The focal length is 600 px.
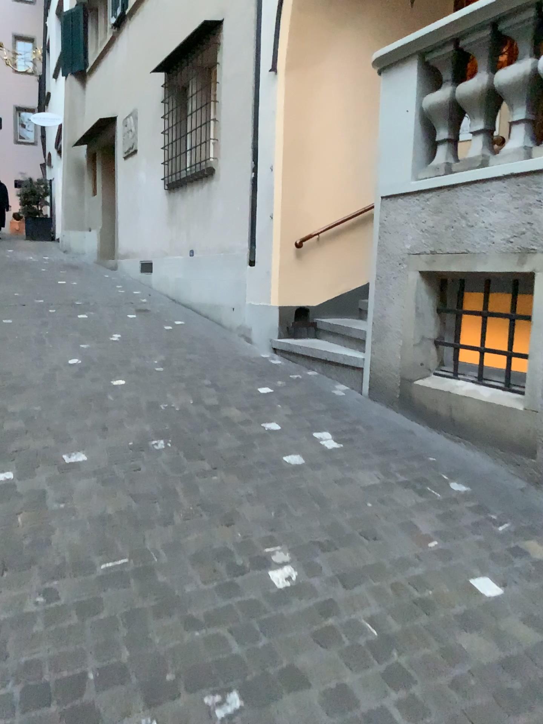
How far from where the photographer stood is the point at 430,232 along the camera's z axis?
12.0 feet

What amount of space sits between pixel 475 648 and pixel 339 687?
1.57 ft

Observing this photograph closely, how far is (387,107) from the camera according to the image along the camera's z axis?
3977mm

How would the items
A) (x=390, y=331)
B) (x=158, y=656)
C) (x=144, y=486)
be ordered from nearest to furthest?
(x=158, y=656) → (x=144, y=486) → (x=390, y=331)

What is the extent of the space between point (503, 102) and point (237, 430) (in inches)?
90.8

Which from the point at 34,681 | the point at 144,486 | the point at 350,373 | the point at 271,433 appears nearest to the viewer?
the point at 34,681

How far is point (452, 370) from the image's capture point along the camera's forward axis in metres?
3.83

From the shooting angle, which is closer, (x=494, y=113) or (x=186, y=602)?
(x=186, y=602)

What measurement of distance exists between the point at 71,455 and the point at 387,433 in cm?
180

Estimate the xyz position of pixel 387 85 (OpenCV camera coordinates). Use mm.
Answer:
(775, -1782, 3963)

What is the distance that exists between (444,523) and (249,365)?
245 centimetres

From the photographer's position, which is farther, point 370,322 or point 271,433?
point 370,322

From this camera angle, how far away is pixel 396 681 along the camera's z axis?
169 centimetres

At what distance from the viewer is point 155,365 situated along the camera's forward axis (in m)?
4.59

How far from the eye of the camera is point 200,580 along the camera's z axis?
2094 mm

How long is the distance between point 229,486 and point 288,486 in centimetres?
28

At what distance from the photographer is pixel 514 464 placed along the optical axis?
3.17 meters

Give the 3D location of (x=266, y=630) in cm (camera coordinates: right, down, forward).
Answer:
(-1, 86, 186)

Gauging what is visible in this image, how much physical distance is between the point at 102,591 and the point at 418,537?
126 cm

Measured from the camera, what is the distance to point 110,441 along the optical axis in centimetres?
321

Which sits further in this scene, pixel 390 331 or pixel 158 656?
pixel 390 331

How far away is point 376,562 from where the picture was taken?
7.43ft

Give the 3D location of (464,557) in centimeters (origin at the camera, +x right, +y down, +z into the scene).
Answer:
(76, 79, 234)
